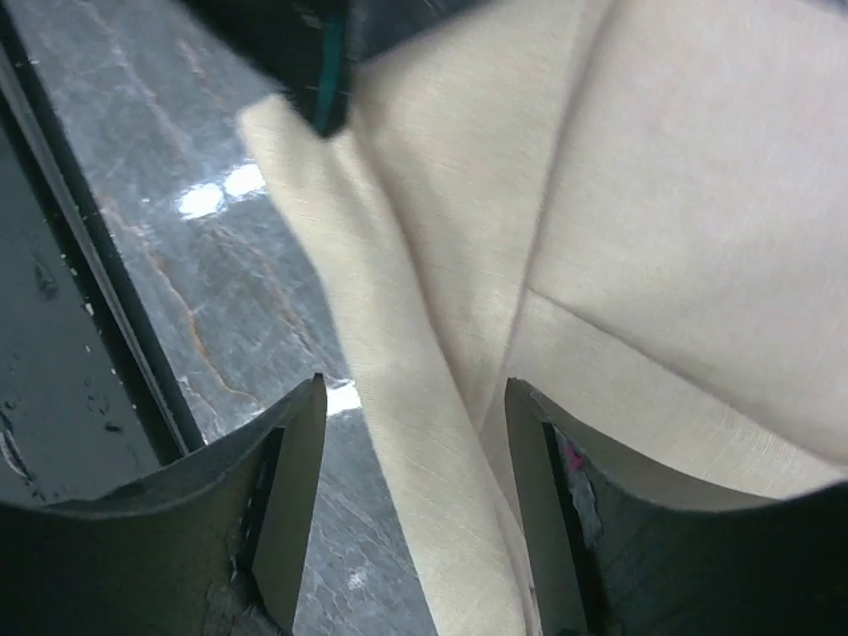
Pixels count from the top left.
Query: Is the gripper lined up with the beige cloth napkin near (578,198) to within 3cm?
[A] Yes
[B] No
Result: [B] No
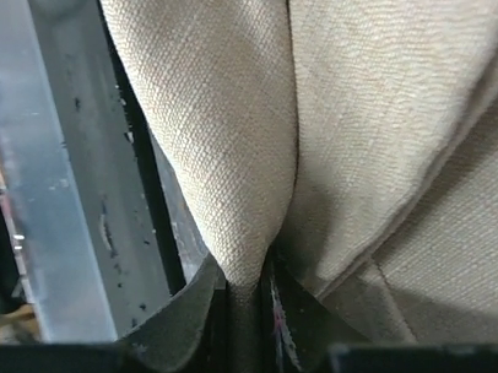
Query: Is the gripper lined up with the cloth near (317,47) to within 3cm?
[A] Yes
[B] No
Result: [B] No
